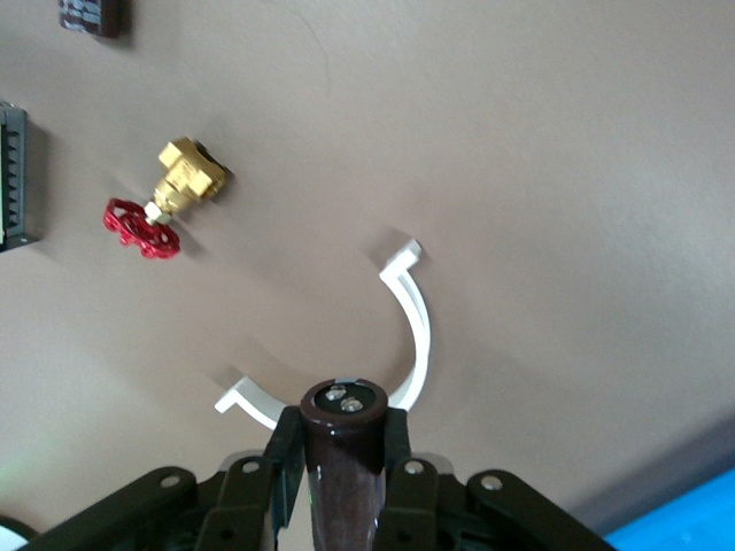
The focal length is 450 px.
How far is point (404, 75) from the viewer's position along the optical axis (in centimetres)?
25.3

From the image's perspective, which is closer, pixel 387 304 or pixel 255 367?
pixel 387 304

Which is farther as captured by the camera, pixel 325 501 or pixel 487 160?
pixel 487 160

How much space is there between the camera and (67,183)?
320mm

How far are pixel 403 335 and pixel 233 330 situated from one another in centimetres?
13.1

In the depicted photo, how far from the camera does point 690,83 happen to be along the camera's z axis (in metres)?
0.230

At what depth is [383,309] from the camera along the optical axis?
1.017 feet

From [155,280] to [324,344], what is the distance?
138mm

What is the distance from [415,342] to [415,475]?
20.2 cm

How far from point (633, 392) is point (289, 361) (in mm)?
243

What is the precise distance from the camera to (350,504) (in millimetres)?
147

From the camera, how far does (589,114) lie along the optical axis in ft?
0.798

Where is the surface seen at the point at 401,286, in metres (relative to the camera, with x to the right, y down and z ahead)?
(0.018, 0.004, 0.273)

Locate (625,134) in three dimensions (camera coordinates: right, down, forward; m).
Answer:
(0.140, -0.080, 0.244)

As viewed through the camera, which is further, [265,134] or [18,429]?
[18,429]

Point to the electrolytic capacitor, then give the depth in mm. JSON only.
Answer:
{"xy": [341, 441], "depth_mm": 140}

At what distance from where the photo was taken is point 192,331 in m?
0.348

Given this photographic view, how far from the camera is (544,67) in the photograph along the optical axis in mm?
239
